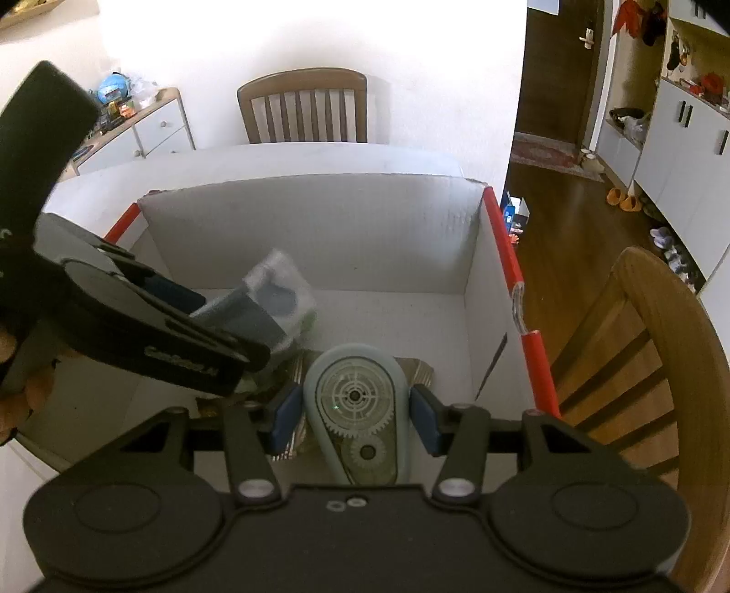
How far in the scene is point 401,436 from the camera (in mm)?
134

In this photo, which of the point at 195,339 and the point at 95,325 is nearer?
the point at 95,325

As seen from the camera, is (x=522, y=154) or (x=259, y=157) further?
(x=522, y=154)

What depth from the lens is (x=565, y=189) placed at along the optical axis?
70.99 inches

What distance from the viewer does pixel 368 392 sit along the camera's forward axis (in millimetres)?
139

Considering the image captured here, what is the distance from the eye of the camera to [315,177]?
0.218 metres

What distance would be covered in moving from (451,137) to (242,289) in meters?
1.160

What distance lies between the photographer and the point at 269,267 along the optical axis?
0.690ft

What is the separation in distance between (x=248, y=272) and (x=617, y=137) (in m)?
2.740

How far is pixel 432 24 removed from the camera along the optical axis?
773 millimetres

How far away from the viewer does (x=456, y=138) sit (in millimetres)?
1090

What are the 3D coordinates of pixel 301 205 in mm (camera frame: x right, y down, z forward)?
(-41, -78, 235)

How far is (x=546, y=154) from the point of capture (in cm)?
206.8

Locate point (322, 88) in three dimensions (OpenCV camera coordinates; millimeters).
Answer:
(-120, -738, 940)

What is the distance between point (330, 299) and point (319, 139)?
1.048 metres

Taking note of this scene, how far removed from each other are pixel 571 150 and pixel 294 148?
2688 mm

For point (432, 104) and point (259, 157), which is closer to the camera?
point (259, 157)

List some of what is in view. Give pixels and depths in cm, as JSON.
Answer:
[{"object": "grey-blue correction tape dispenser", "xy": [352, 401], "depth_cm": 13.8}, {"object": "box", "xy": [319, 237], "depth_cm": 25.5}]
